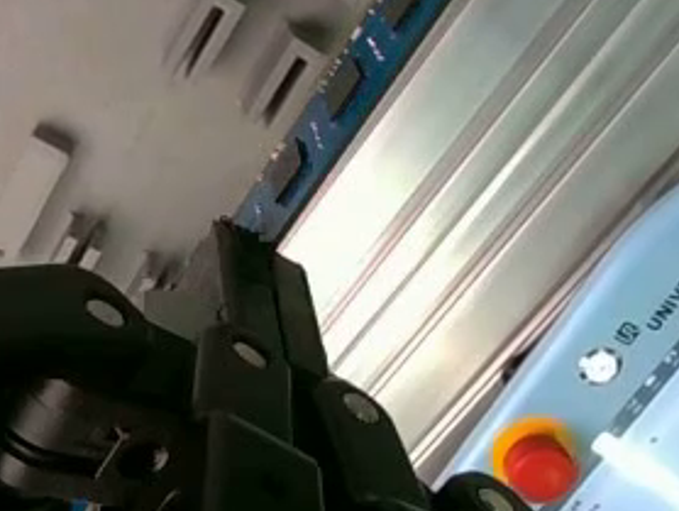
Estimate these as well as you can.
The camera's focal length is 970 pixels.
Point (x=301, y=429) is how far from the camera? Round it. About 12 centimeters from the camera.
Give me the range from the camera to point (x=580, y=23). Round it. 41 centimeters or so.
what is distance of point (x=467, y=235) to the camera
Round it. Around 43 centimeters.
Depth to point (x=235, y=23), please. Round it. Somewhere near 36 centimeters.
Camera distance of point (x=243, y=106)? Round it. 39 centimeters, roughly.
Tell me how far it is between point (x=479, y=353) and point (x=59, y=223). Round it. Best guess: 20 centimeters.
